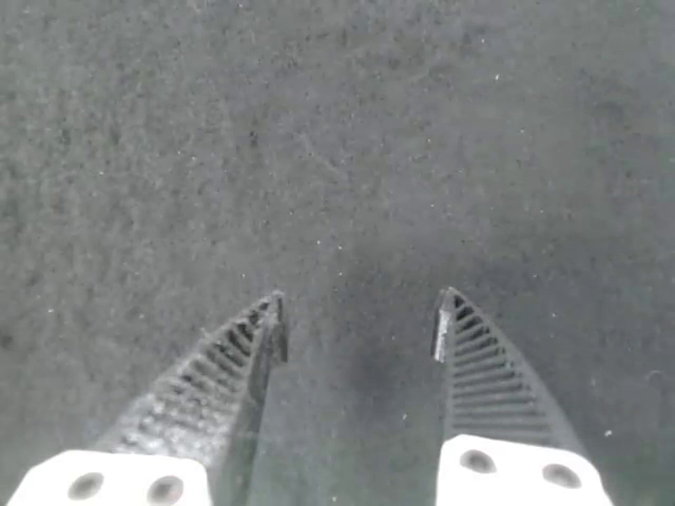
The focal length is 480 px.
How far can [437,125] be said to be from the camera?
15.9cm

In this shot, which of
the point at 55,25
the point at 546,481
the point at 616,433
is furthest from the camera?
the point at 55,25

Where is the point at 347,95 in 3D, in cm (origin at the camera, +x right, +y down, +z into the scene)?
(0.5, -5.1, 16.3)

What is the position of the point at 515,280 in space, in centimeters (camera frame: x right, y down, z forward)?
(5.7, 1.1, 15.0)

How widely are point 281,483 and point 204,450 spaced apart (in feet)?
0.242

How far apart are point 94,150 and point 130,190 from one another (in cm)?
2.0

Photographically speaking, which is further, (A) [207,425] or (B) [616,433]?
(B) [616,433]

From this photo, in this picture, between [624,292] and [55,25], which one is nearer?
[624,292]

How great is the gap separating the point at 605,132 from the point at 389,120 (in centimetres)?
7.0

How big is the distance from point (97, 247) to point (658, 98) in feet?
0.627

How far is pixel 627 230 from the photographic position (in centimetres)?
15.1

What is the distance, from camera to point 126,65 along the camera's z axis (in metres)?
0.170

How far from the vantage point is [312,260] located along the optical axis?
0.154 metres

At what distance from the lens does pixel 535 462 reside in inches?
2.98

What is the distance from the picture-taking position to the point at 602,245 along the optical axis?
151 millimetres

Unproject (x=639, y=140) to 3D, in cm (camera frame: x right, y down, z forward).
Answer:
(10.0, -3.4, 15.5)

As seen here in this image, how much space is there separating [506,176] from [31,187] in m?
0.160

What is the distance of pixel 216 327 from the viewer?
0.500 ft

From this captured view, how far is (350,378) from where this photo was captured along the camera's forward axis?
0.485ft

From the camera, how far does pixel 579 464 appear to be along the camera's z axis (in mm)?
75

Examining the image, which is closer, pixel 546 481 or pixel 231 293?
pixel 546 481

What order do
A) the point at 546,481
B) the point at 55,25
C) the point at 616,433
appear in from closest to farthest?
the point at 546,481 → the point at 616,433 → the point at 55,25
